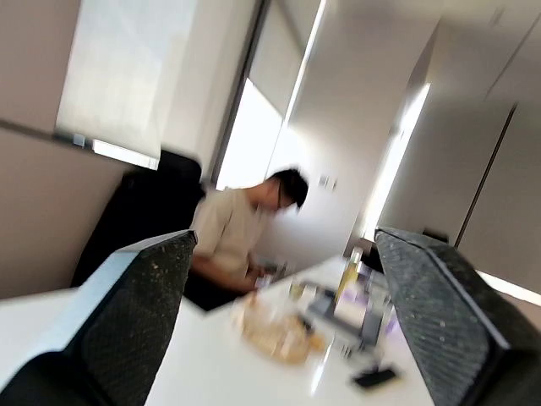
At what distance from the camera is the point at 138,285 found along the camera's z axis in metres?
0.063

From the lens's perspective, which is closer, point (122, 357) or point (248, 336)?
point (122, 357)

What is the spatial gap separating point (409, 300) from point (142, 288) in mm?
72

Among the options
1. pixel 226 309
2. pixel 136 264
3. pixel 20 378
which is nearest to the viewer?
pixel 20 378

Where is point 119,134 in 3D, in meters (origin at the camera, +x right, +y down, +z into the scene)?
(-0.776, -0.419, 1.253)

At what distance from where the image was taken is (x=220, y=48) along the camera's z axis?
1582 millimetres

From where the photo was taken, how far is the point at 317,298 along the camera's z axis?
2.989ft

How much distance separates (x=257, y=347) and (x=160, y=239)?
1.695 feet

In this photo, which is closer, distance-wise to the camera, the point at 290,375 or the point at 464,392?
the point at 464,392

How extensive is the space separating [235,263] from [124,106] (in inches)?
36.26

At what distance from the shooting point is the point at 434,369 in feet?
0.205

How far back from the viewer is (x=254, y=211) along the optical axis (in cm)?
119.2

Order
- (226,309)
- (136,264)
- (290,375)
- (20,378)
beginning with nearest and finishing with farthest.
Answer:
1. (20,378)
2. (136,264)
3. (290,375)
4. (226,309)

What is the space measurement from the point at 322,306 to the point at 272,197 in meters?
0.490

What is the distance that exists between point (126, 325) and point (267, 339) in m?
0.531

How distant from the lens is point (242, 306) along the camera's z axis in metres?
0.591

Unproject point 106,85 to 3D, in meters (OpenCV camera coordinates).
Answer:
(-0.760, -0.593, 1.136)

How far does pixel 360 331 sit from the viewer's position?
2.454 ft

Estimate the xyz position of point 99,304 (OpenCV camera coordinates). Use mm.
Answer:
(-37, 17, 52)

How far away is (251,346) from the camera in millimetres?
529

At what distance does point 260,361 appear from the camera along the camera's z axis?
496mm

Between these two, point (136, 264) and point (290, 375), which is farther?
point (290, 375)

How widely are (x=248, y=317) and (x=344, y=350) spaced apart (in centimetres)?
26.8
